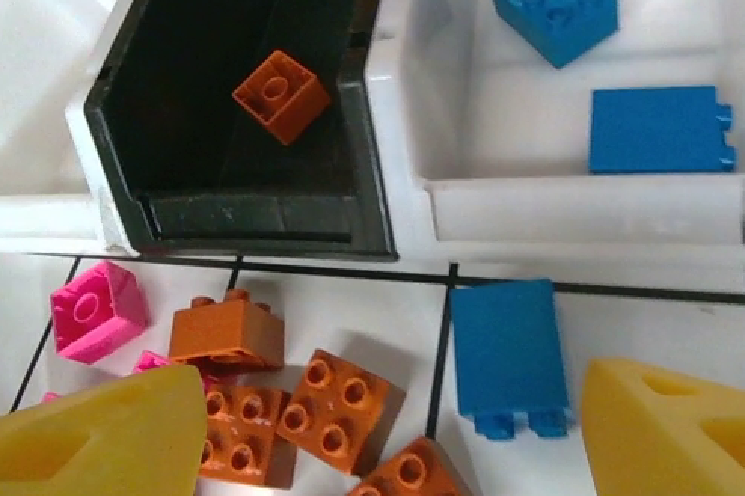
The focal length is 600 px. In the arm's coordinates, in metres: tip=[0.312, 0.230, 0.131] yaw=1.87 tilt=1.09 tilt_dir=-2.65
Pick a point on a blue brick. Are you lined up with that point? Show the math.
Blue brick: pixel (646, 130)
Spot straight below the gripper: (526, 483)
Offset right in the picture ~ 0.060 m
Offset up in the picture ~ 0.093 m
Picture right, in the arm's axes = (cos(yaw), sin(yaw)) = (cos(1.87), sin(1.87)) = (-0.295, 0.956)
Picture up, in the arm's axes = (-sin(yaw), cos(yaw)) = (-0.956, -0.295)
Move = offset right * picture right + offset up * picture up = 0.060 * (-0.295, 0.956) + 0.093 * (-0.956, -0.295) = (-0.107, 0.030) m
New position = tip + move = (0.312, 0.230) + (-0.107, 0.030) = (0.205, 0.260) m
Length of the move = sqrt((-0.107)**2 + 0.030**2) = 0.111 m
Lined up (within 0.02 m)? 0.111 >= 0.02, so no
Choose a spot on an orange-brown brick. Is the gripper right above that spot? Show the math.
Orange-brown brick: pixel (341, 410)
Spot straight below the gripper: (526, 483)
Offset right in the picture ~ -0.054 m
Offset up in the picture ~ 0.022 m
Picture right, in the arm's axes = (cos(yaw), sin(yaw)) = (cos(1.87), sin(1.87)) = (-0.295, 0.956)
Picture up, in the arm's axes = (-sin(yaw), cos(yaw)) = (-0.956, -0.295)
Move = offset right * picture right + offset up * picture up = -0.054 * (-0.295, 0.956) + 0.022 * (-0.956, -0.295) = (-0.005, -0.058) m
New position = tip + move = (0.312, 0.230) + (-0.005, -0.058) = (0.307, 0.172) m
Length of the move = sqrt((-0.005)**2 + (-0.058)**2) = 0.058 m
Lined up (within 0.02 m)? 0.058 >= 0.02, so no
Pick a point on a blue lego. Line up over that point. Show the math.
Blue lego: pixel (563, 11)
Spot straight below the gripper: (526, 483)
Offset right in the picture ~ 0.045 m
Offset up in the picture ~ 0.164 m
Picture right, in the arm's axes = (cos(yaw), sin(yaw)) = (cos(1.87), sin(1.87)) = (-0.295, 0.956)
Picture up, in the arm's axes = (-sin(yaw), cos(yaw)) = (-0.956, -0.295)
Move = offset right * picture right + offset up * picture up = 0.045 * (-0.295, 0.956) + 0.164 * (-0.956, -0.295) = (-0.170, -0.005) m
New position = tip + move = (0.312, 0.230) + (-0.170, -0.005) = (0.142, 0.225) m
Length of the move = sqrt((-0.170)**2 + (-0.005)**2) = 0.170 m
Lined up before moving (within 0.02 m)? 0.170 >= 0.02, so no
